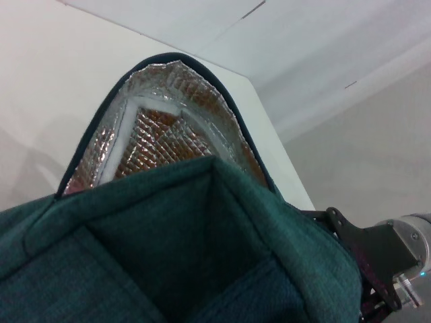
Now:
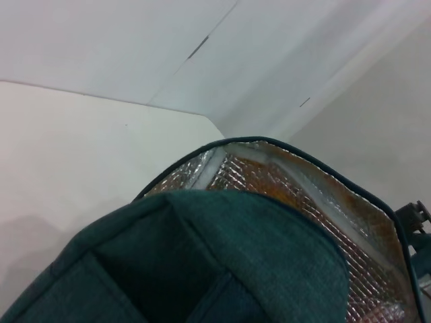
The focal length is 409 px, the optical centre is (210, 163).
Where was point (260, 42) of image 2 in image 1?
[314, 16]
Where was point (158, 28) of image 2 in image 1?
out of view
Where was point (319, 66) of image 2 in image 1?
[371, 52]
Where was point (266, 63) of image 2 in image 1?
[316, 38]
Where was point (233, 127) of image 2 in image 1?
[272, 95]
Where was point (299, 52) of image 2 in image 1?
[352, 34]
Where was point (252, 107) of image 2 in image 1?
[294, 79]
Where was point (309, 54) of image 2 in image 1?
[362, 38]
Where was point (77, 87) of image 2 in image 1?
[136, 25]
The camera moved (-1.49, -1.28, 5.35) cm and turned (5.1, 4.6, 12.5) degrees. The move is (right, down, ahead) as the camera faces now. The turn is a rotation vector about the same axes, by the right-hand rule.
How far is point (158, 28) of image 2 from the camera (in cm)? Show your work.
Match in image 1: out of view, so can't triangulate
Depth by eye ≈ 49.4 cm
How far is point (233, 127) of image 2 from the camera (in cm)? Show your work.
Match in image 1: (272, 95)
Lens distortion: small
Without the rotation = (272, 95) rotated by (-5.1, -4.6, -12.5) degrees = (227, 124)
Parallax in x = 227 - 233 = -6 px, too small to triangulate
Depth by eye ≈ 99.4 cm
